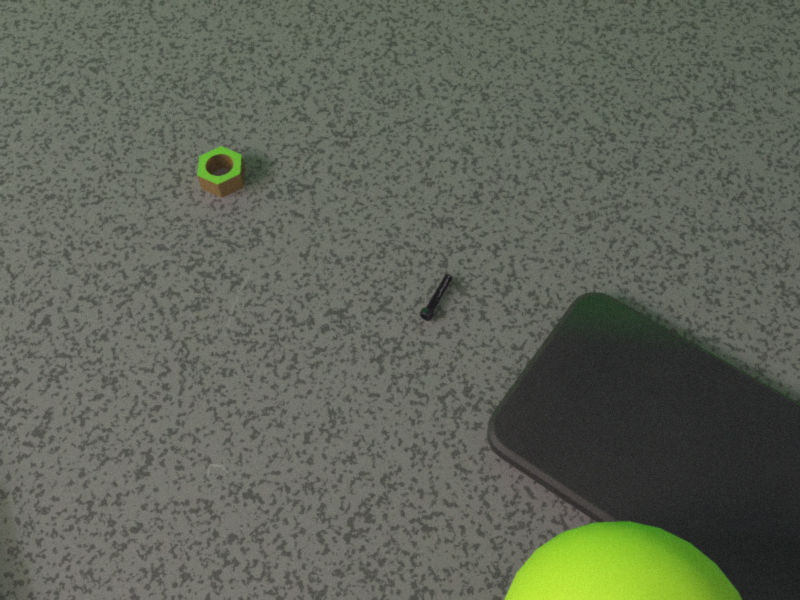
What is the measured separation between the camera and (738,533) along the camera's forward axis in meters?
0.241

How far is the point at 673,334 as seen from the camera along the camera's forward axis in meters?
0.273

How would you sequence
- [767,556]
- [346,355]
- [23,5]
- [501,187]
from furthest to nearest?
1. [23,5]
2. [501,187]
3. [346,355]
4. [767,556]

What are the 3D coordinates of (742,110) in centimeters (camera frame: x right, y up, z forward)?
(13.7, 7.6, 33.3)

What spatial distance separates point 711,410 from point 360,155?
0.159 meters

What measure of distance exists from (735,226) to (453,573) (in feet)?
0.535

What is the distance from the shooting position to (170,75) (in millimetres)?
349

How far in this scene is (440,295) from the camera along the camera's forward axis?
0.289 metres

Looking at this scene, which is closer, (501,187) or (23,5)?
(501,187)

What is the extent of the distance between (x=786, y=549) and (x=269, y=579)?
14.9cm

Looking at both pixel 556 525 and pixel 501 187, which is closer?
pixel 556 525

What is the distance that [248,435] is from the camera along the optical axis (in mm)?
267

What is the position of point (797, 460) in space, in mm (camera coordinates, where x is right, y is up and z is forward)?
(120, -48, 251)

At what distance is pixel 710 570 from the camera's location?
0.196m

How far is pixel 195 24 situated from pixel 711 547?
29.0 cm

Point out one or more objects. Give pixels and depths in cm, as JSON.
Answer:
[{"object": "bolt", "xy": [435, 299], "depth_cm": 28.7}]

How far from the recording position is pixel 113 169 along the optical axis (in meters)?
0.324

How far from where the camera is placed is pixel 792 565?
236 millimetres
